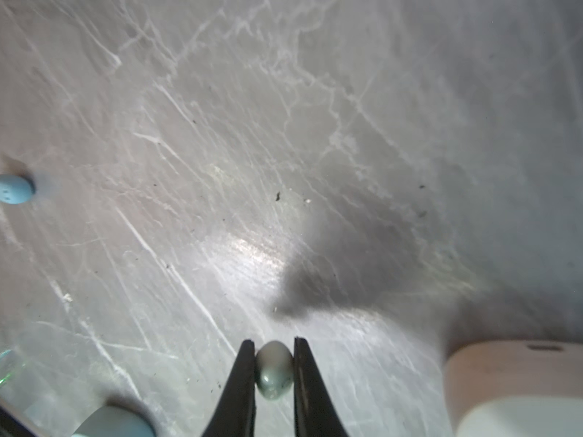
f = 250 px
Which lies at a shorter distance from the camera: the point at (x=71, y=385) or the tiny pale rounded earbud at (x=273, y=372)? The tiny pale rounded earbud at (x=273, y=372).
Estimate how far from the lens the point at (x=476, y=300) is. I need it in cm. 9.3 cm.
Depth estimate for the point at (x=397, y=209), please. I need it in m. 0.090 m.
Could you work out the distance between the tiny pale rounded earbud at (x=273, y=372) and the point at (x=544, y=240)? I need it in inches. 3.8 in.
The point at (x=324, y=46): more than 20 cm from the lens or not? No.
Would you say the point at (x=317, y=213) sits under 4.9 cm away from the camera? No.
